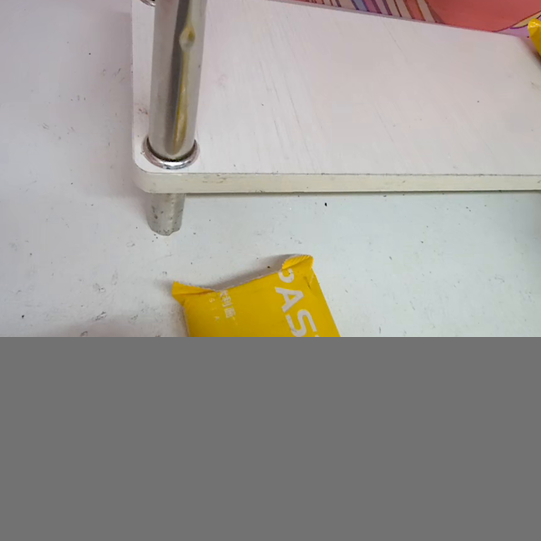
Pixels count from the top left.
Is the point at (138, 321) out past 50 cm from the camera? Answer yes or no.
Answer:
No.
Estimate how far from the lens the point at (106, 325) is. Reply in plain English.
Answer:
That's 23.5 cm.
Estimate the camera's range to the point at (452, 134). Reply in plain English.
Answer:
It's 32.2 cm away.
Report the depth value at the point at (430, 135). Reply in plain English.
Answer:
Around 31.3 cm.
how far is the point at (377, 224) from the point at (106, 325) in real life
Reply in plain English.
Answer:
Around 20.5 cm.
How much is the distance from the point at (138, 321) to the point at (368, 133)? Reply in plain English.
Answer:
About 18.7 cm, straight-line.
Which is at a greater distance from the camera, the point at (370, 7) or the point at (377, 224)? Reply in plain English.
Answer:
The point at (370, 7) is the more distant one.
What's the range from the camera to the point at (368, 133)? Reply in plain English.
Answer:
The point at (368, 133) sits about 29.6 cm away.
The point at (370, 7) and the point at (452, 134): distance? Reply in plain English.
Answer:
Approximately 36.2 cm.
